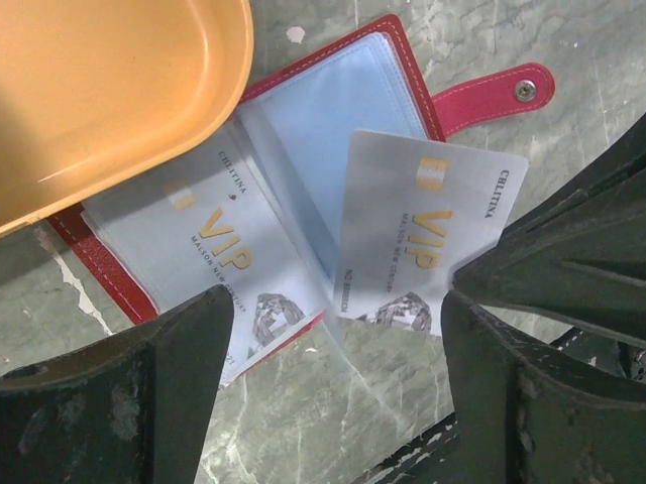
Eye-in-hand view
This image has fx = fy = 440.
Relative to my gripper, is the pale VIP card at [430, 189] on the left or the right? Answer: Right
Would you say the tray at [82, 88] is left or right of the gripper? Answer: Left
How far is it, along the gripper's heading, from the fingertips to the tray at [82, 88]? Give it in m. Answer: 0.05m
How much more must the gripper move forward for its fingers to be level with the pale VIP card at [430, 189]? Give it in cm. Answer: 2cm
